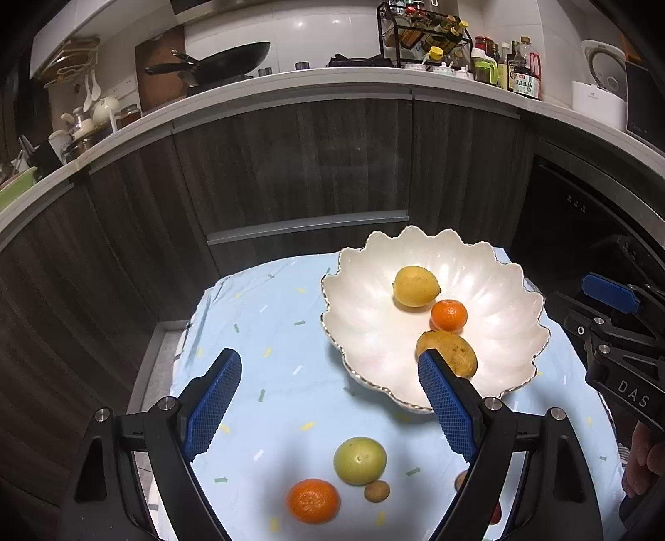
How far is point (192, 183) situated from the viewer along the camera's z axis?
560 millimetres

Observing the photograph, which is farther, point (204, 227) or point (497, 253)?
point (204, 227)

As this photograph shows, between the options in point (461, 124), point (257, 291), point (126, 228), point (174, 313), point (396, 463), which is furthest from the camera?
point (174, 313)

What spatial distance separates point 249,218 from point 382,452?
624 mm

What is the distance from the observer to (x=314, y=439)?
0.731 feet

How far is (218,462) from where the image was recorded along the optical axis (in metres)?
0.199

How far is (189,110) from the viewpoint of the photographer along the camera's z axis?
1.371 feet

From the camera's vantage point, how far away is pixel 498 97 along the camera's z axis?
0.417 m

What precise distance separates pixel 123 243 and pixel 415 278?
0.860 meters

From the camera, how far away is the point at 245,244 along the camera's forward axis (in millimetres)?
701

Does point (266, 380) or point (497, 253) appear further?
point (497, 253)

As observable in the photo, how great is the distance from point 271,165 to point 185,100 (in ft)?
0.913

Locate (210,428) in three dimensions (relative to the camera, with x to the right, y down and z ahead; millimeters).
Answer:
(-42, 51, 72)

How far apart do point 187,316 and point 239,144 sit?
2.245 feet

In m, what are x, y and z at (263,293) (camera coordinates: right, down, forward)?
(-0.102, 0.017, 0.389)

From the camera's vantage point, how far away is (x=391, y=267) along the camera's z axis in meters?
0.370

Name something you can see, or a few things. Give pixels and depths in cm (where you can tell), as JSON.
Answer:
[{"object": "brownish mango", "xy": [450, 352], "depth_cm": 24.2}, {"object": "wok", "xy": [233, 60]}, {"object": "white scalloped bowl", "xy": [361, 308], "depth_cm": 33.4}, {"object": "tangerine", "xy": [448, 314], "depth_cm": 27.8}, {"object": "cloth-covered table", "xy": [266, 333], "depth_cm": 33.1}, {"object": "small brown fruit", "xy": [377, 490], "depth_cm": 16.5}]

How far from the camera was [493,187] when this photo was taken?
0.624 metres
